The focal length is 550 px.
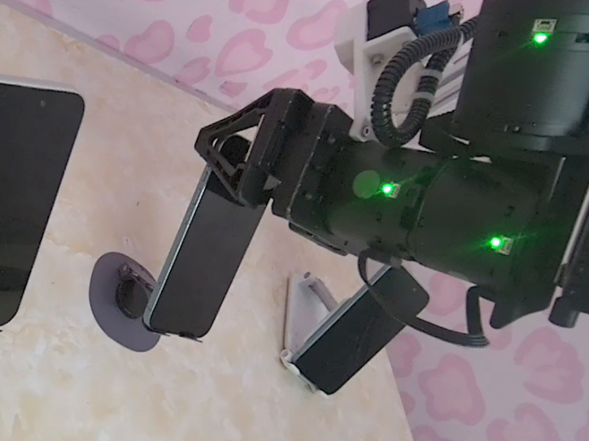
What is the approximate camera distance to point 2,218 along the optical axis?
0.835 ft

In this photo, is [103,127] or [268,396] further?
[268,396]

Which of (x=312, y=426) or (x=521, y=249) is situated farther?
(x=312, y=426)

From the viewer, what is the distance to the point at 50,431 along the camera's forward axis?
340 mm

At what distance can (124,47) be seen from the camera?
0.628 meters

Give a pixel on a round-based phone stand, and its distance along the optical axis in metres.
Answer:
[119,300], 0.442 metres

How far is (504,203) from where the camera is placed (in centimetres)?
29.9

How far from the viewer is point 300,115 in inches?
13.40

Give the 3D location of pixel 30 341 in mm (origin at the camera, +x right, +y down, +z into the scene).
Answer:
(-188, 81, 355)

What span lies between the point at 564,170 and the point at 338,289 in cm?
51.6

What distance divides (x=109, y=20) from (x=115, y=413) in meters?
0.401

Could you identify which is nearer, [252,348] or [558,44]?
[558,44]

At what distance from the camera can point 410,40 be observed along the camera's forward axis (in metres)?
0.361

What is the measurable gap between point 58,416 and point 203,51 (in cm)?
46.8

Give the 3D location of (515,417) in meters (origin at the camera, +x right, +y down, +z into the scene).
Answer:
(0.266, 0.243, 0.804)

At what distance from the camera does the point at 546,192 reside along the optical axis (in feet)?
0.953

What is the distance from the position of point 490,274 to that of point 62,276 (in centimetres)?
29.0

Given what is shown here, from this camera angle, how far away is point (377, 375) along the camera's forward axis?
0.781 metres
